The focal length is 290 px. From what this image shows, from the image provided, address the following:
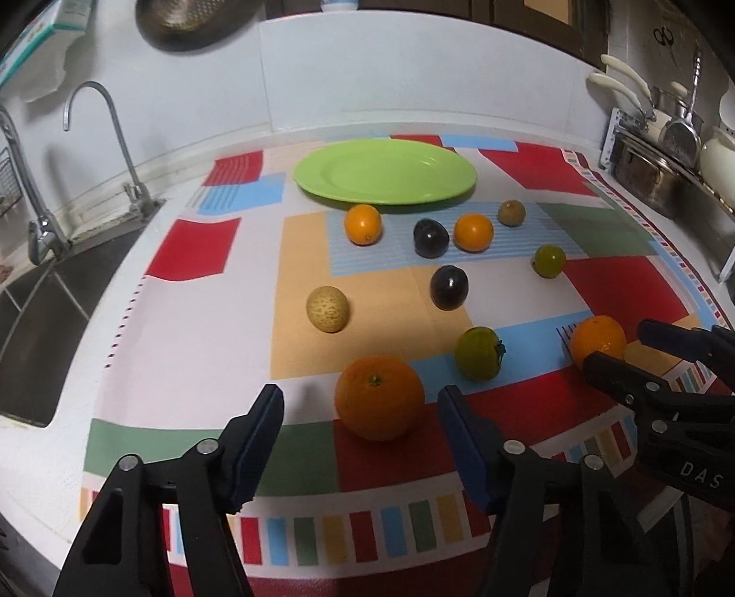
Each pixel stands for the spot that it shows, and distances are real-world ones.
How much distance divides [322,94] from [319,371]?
0.431 metres

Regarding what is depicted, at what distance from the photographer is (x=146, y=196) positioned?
13.62 inches

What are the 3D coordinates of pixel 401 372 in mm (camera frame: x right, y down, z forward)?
(15, 32, 124)

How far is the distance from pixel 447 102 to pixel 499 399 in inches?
19.00

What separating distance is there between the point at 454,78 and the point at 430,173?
23.3cm

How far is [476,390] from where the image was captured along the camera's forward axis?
0.148m

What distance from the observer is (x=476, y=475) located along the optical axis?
0.228ft

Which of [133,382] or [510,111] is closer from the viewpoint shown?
[133,382]

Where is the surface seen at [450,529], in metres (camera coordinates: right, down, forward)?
(0.039, 0.103, 0.098)

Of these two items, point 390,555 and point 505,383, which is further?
point 505,383

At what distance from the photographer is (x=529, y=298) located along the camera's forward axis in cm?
19.5

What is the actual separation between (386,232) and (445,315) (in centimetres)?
10.2

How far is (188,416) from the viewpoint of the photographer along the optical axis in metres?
0.138

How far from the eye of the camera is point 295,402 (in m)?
0.147

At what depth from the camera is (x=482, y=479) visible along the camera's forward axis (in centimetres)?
6.5

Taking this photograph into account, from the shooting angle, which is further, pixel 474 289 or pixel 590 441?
pixel 474 289

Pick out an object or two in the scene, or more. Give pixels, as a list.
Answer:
- sink [25, 343]
- hanging pan [191, 16]

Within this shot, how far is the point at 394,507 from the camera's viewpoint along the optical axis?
10.8 centimetres
